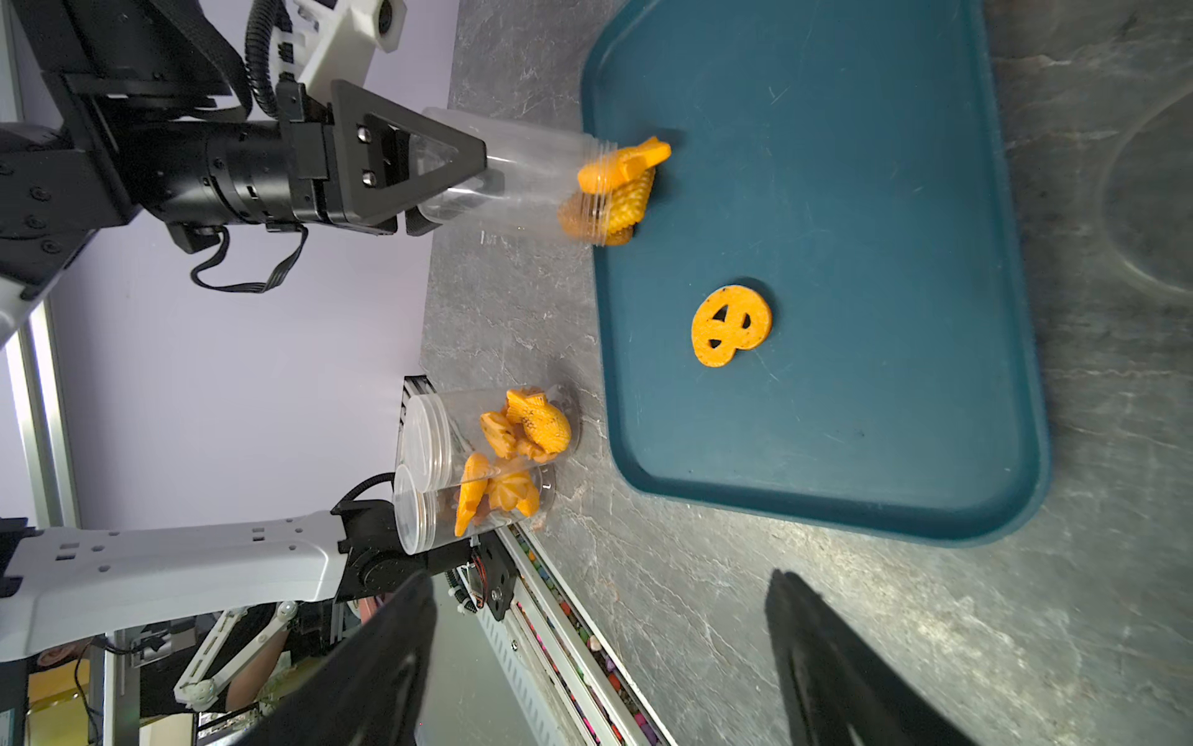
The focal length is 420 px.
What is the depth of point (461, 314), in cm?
53.4
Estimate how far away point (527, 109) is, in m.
0.403
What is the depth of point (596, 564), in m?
0.338
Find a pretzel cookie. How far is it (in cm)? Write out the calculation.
Pixel: (731, 324)
Edge pixels: (692, 344), (765, 301)
Apparent size = sqrt((765 - 692)^2 + (344 - 301)^2) = 85 px
Physical size: about 4.6 cm
Distance from the camera = focal length * physical size / apparent size = 420 * 4.6 / 85 = 22.7 cm
